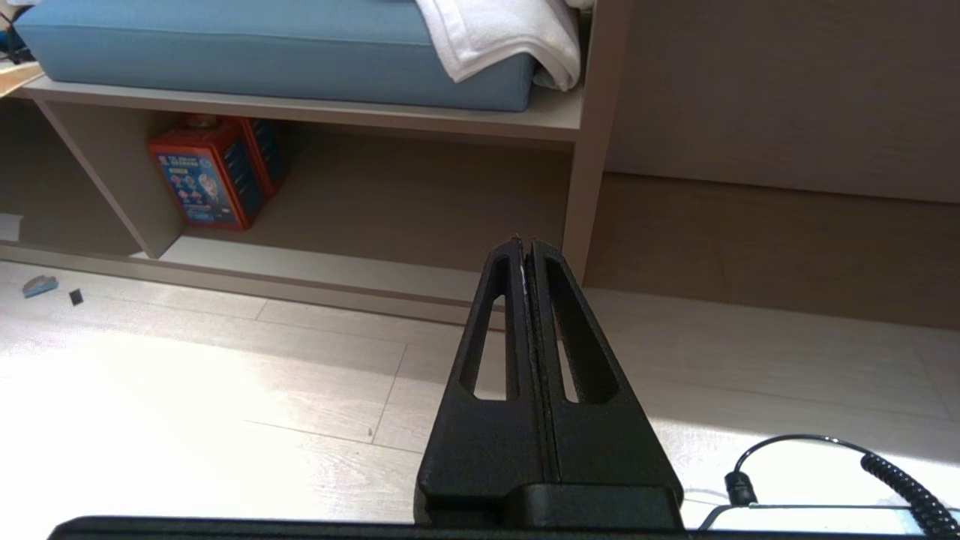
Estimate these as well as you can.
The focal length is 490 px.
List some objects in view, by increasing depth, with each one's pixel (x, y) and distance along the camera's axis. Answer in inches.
blue cushion: [382, 51], 23.7 in
red box: [210, 174], 36.1 in
small blue gray object: [38, 285], 40.0 in
red box: [262, 138], 40.4 in
wooden shelf unit: [395, 209], 41.2 in

